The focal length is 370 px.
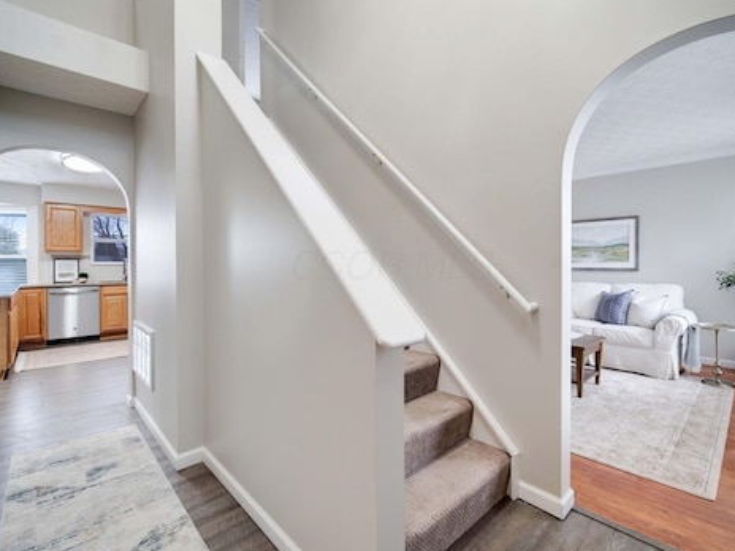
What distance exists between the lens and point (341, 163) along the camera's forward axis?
8.86 feet

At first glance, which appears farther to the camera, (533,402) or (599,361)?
(599,361)

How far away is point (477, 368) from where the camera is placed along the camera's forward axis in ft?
6.62

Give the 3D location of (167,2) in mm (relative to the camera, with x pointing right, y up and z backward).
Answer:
(-1247, 1726, -2341)

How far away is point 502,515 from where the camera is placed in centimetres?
176

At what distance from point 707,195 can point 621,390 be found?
2884 mm

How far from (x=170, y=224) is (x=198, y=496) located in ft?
5.08

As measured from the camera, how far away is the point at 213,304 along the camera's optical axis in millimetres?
2218

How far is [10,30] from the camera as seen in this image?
2.28m

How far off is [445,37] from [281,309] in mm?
1794

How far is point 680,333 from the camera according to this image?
3.69 meters

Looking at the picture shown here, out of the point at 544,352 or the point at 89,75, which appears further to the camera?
the point at 89,75

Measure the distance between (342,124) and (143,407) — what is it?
2.69 m

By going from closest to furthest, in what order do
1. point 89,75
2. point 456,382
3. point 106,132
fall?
point 456,382, point 89,75, point 106,132

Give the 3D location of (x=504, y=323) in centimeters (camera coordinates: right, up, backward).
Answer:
(73, -25, -187)

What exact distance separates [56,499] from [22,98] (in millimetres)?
2739

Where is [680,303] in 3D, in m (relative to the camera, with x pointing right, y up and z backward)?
(3.93, -0.34, -4.32)

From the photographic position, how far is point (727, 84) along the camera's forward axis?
8.72 feet

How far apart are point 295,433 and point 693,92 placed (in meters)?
3.92

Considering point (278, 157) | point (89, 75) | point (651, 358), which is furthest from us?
point (651, 358)

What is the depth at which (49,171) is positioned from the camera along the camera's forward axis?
5.42 m

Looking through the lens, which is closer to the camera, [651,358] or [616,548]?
[616,548]

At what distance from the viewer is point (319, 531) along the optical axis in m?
1.40
